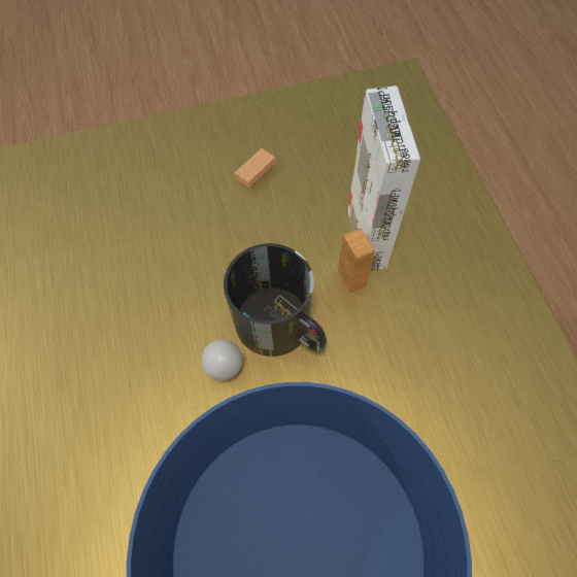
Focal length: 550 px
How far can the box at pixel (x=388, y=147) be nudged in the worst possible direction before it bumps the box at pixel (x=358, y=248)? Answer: 0.4 cm.
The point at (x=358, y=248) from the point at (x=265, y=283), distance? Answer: 11.9 cm.
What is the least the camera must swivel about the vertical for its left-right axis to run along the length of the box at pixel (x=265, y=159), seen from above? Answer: 50 degrees.
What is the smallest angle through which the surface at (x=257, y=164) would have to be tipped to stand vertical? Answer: 89 degrees.
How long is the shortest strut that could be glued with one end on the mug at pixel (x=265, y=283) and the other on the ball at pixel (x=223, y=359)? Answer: 1.0 cm.
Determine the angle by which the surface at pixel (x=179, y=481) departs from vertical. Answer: 3 degrees.
